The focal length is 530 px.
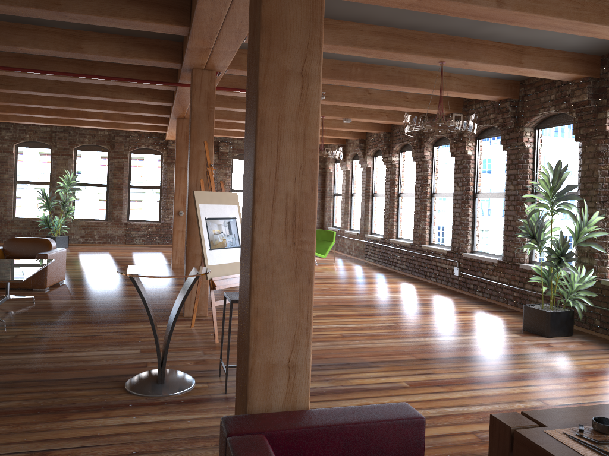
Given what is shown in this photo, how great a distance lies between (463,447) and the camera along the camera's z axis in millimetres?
3284

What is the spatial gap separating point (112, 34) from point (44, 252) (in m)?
3.66

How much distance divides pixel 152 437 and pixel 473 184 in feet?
23.8

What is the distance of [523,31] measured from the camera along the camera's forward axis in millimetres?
5615

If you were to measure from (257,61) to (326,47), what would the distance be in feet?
11.3

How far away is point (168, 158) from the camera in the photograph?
15.3 metres

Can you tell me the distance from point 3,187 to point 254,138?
14286mm

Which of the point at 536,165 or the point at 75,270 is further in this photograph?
the point at 75,270

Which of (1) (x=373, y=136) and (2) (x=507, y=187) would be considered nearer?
(2) (x=507, y=187)

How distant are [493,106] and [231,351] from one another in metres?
5.77

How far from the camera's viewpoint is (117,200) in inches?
591

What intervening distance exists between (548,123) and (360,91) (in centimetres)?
291

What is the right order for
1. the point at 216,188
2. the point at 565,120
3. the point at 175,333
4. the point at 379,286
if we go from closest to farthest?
1. the point at 175,333
2. the point at 565,120
3. the point at 379,286
4. the point at 216,188

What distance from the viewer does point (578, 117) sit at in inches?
261

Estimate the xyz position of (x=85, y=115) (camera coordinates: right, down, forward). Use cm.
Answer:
(-482, -194, 1160)

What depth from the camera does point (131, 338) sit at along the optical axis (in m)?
5.50

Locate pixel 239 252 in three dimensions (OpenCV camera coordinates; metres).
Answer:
(-0.74, 0.55, 5.96)

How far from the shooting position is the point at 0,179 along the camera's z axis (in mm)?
14177

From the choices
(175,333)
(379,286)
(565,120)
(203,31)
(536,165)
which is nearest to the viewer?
(203,31)

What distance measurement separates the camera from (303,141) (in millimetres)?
2330

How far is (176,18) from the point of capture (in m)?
5.00

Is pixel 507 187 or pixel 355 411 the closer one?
pixel 355 411

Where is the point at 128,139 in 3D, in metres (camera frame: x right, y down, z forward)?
(-5.03, -1.84, 15.02)
